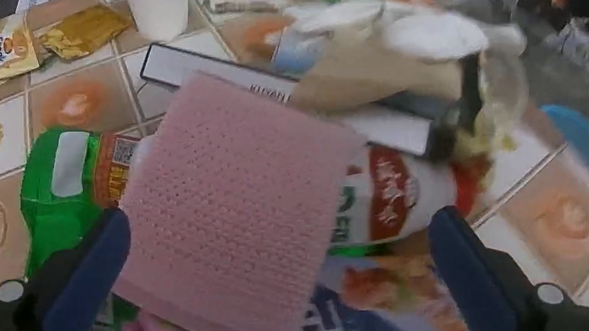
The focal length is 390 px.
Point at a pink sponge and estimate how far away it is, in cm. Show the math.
Pixel: (236, 206)
Edge pixels: (128, 181), (328, 246)
Apparent size = √((328 - 128)² + (246 - 181)²) = 210 px
Actual size ≈ 8.5 cm
Depth = focal length × actual size / apparent size = 390 × 8.5 / 210 = 15.8 cm
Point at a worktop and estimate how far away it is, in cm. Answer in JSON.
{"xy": [72, 100], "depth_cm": 31.8}
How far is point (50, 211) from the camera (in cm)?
16.9
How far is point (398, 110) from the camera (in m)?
0.209
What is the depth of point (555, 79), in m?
1.094
